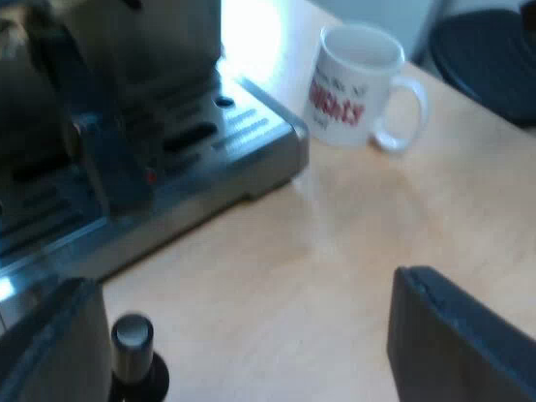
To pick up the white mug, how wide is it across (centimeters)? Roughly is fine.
About 10 cm across.
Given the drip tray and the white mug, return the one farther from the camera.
That would be the white mug.
